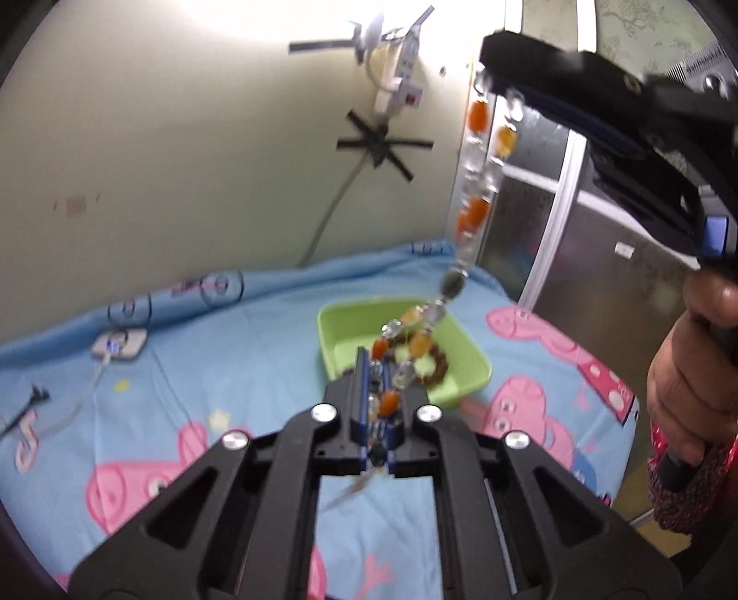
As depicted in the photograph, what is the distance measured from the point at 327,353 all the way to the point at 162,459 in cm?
21.5

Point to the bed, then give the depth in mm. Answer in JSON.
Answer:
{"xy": [230, 346], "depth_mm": 340}

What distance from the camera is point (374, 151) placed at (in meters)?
0.463

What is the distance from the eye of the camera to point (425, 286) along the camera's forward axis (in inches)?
21.35

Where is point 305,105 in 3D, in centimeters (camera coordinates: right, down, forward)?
(-10.1, -28.2, 35.2)

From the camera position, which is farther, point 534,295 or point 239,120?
point 534,295

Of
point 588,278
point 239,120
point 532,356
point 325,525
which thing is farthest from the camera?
point 588,278

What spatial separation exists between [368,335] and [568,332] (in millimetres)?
464

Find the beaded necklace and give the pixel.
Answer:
(475,185)

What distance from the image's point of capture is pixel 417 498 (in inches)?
8.11

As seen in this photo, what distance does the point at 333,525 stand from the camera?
0.177m

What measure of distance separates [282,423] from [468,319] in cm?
32.9

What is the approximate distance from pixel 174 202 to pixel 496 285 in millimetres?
622

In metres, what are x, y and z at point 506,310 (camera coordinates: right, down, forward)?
(0.252, 0.033, 0.493)

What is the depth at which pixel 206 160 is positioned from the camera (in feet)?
1.017

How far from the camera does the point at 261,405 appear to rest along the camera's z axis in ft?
0.901

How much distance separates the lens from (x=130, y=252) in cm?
29.0

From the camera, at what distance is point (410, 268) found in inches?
22.45

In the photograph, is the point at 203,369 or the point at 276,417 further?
the point at 203,369

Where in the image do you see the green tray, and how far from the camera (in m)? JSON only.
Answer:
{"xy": [339, 323], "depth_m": 0.370}
